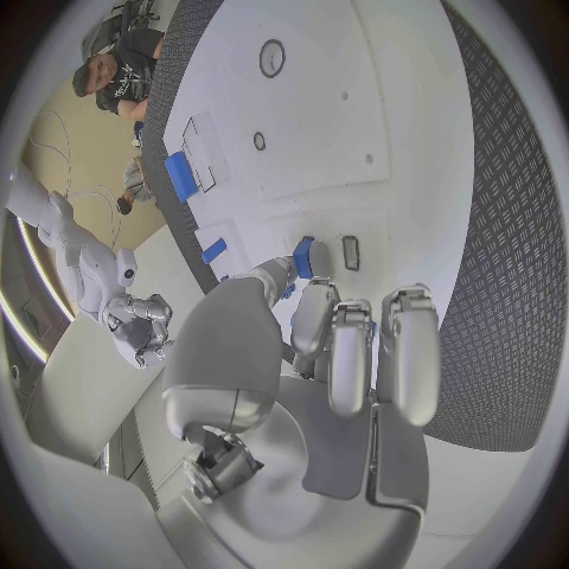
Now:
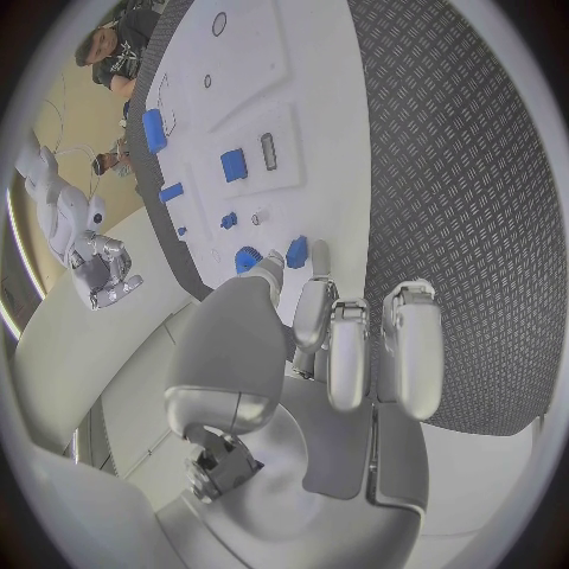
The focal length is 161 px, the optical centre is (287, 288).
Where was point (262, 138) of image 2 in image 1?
[344, 238]
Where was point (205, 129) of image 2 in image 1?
[257, 196]
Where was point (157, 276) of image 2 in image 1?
[184, 291]
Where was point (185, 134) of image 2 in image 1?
[225, 189]
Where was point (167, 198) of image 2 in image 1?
[210, 258]
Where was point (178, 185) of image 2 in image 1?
[220, 241]
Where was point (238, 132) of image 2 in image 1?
[310, 218]
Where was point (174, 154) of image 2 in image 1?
[212, 206]
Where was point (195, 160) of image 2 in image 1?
[241, 221]
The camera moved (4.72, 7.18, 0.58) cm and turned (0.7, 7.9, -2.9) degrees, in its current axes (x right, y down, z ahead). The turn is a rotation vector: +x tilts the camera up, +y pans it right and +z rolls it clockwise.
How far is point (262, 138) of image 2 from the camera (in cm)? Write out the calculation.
In image 1: (344, 238)
Lens distortion: too large to triangulate
Depth ≈ 10.8 cm
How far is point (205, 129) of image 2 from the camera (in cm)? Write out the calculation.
In image 1: (257, 196)
Lens distortion: too large to triangulate
Depth ≈ 13.3 cm
